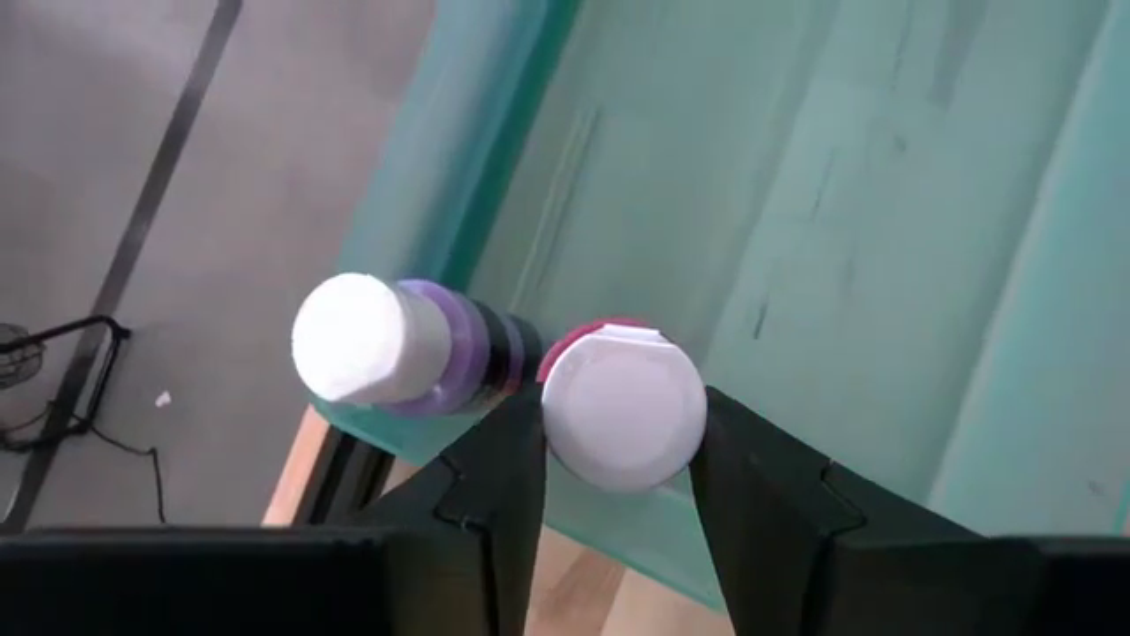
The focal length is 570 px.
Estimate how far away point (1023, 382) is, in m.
0.167
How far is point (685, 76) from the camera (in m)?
0.204
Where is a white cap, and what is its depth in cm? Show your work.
Pixel: (371, 336)
Opposite edges: (292, 339), (449, 339)
Apparent size = 449 − 292 = 157 px
Physical size ≈ 3.1 cm
Distance = focal length × physical size / apparent size = 570 × 3.1 / 157 = 11.3 cm
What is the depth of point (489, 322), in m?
0.147
